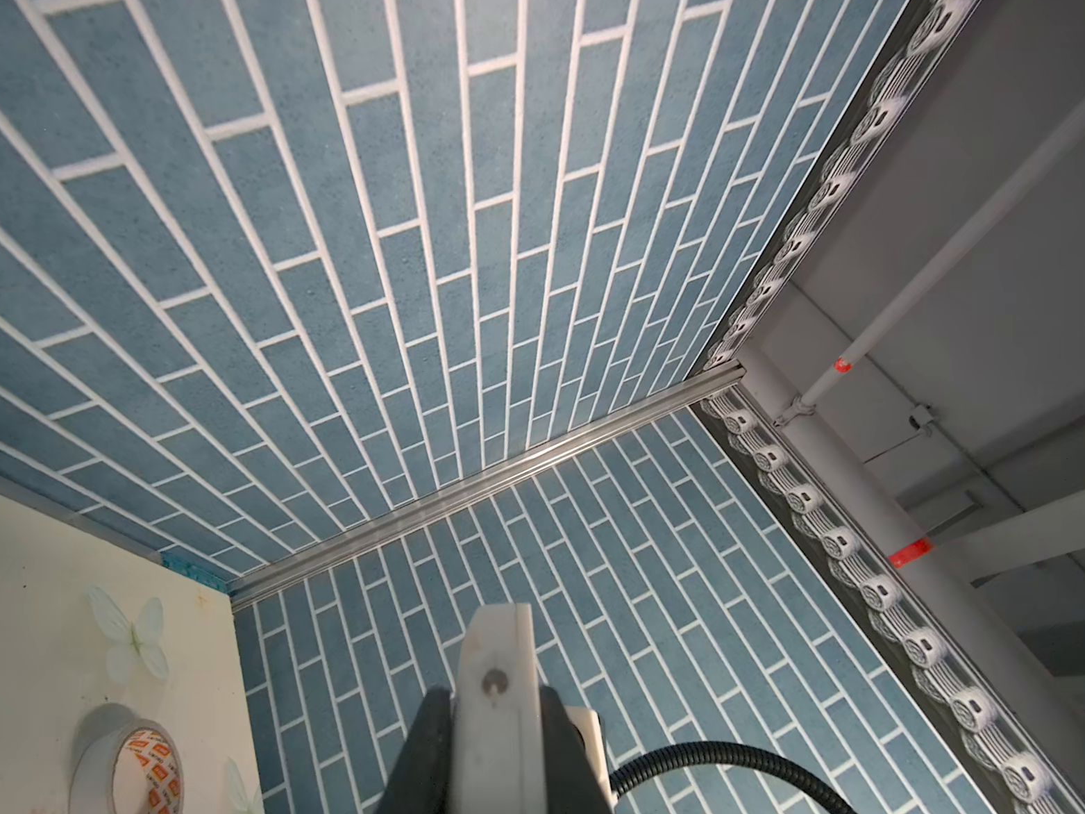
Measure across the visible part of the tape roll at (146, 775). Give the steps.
Actual size ~ 8.5 cm
Edge pixels: (77, 766), (181, 766)
Size in the image = 181 - 77 = 104 px
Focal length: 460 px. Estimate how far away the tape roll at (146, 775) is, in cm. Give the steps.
Distance = focal length * actual size / size in the image = 460 * 8.5 / 104 = 37.6 cm
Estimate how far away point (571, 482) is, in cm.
81.1
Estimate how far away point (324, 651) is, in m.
0.70
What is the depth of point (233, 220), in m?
0.32
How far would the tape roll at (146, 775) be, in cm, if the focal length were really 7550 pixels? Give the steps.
Distance = focal length * actual size / size in the image = 7550 * 8.5 / 104 = 617.1 cm
